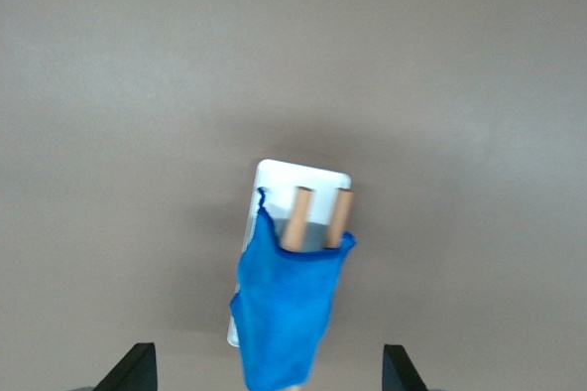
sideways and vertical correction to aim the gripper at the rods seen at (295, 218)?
1.2 cm to the right and 5.1 cm up, roughly.
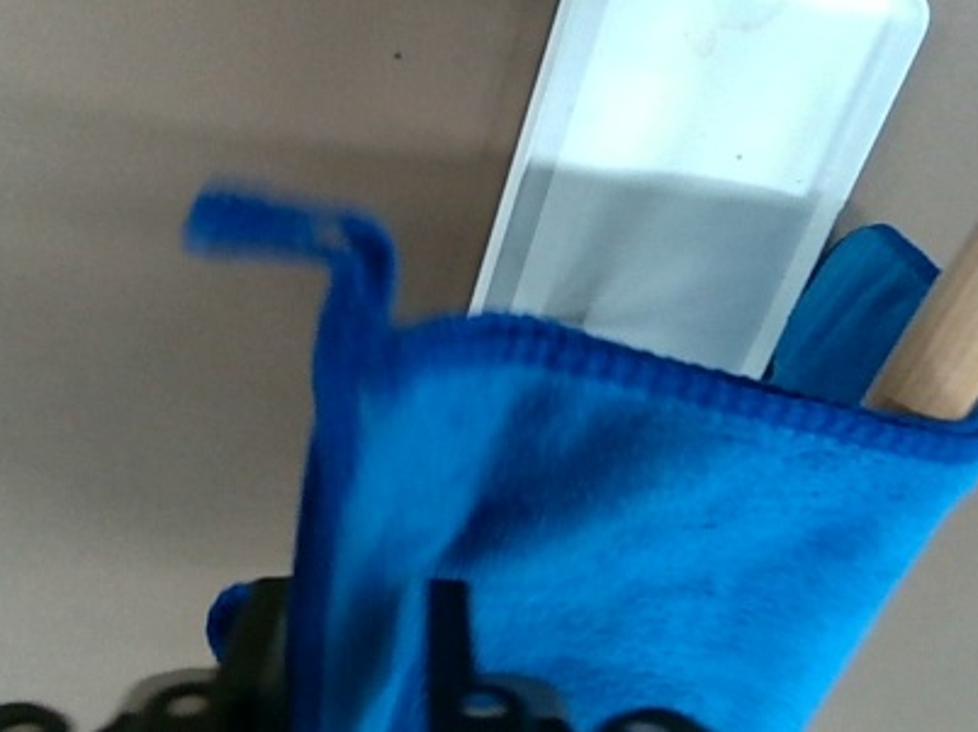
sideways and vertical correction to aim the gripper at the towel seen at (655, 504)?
5.0 cm to the right and 3.1 cm up, roughly.
